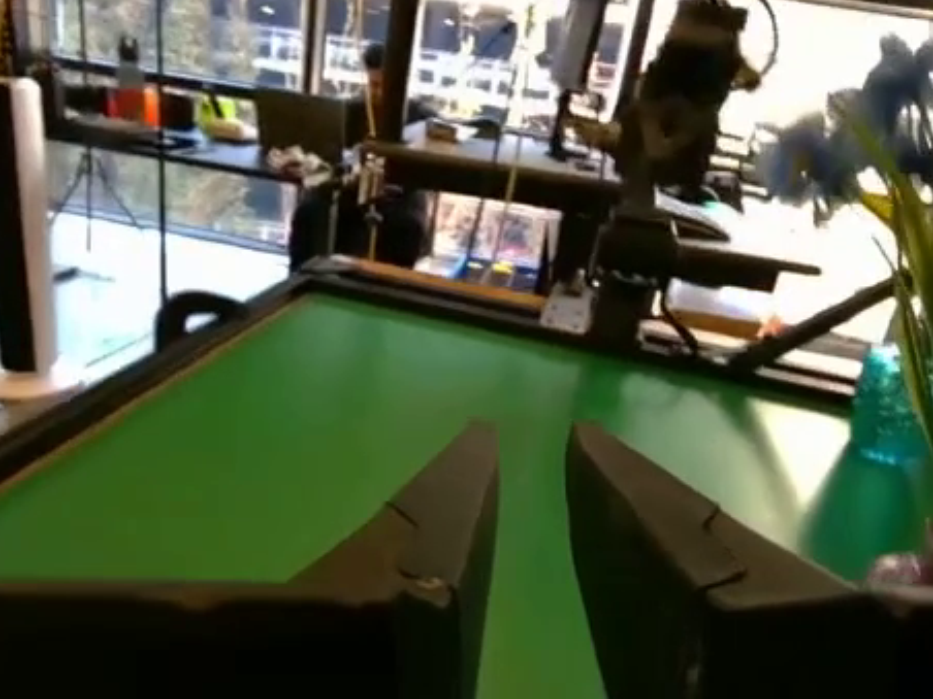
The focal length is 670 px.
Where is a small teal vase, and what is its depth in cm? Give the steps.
Position in the image: (886, 427)
Edges: (865, 362), (894, 463)
Apparent size = sqrt((894 - 865)**2 + (463 - 362)**2) = 105 px
Actual size ~ 10.1 cm
Distance = focal length * actual size / apparent size = 670 * 10.1 / 105 = 64.4 cm
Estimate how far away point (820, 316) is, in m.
0.740
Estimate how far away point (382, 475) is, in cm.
49.2
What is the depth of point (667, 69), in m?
0.504
